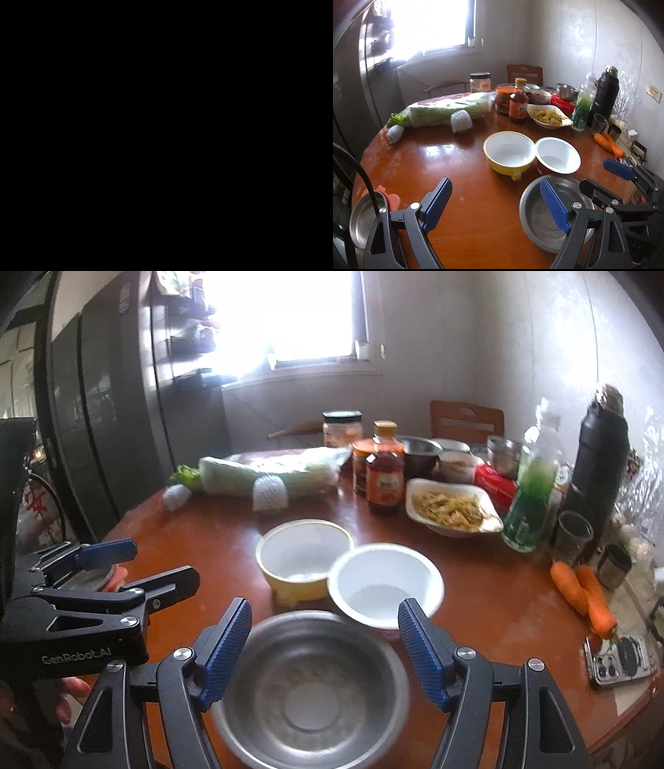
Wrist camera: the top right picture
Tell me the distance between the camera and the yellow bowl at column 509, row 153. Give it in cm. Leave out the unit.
31.1
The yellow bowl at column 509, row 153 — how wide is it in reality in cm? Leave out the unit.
11.2
